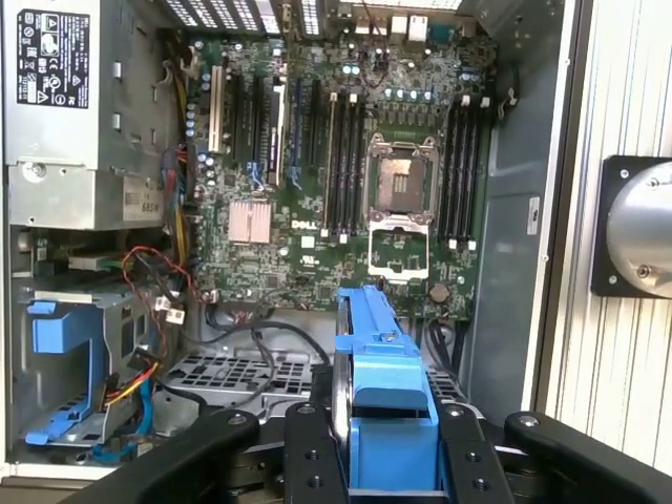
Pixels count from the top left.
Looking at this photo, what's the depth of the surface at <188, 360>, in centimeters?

45.2 centimeters

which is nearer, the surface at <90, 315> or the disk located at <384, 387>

the disk located at <384, 387>

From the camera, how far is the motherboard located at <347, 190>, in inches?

17.4 inches

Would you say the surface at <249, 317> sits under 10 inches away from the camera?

no

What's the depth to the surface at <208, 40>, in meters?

0.430 meters

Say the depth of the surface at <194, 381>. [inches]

15.9 inches

